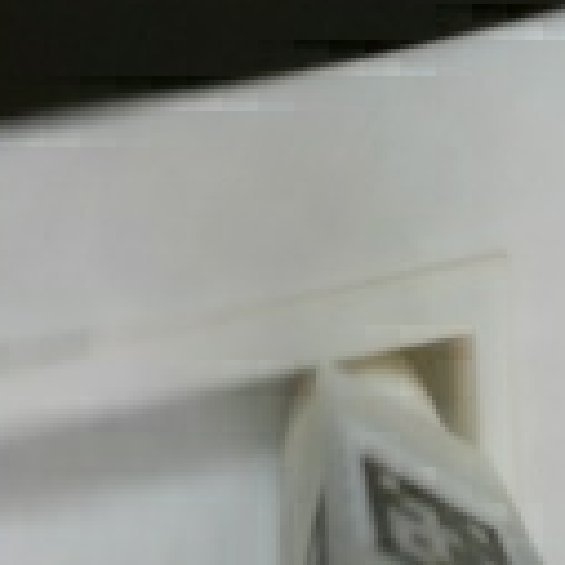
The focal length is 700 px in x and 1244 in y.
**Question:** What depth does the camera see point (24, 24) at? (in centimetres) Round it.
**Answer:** 14

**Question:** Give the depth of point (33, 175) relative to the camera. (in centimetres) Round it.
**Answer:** 12

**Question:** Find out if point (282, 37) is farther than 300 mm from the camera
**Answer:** no

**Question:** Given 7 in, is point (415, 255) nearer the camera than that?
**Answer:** yes

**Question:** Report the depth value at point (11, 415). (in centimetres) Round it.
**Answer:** 12

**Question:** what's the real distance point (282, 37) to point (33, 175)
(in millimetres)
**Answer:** 48

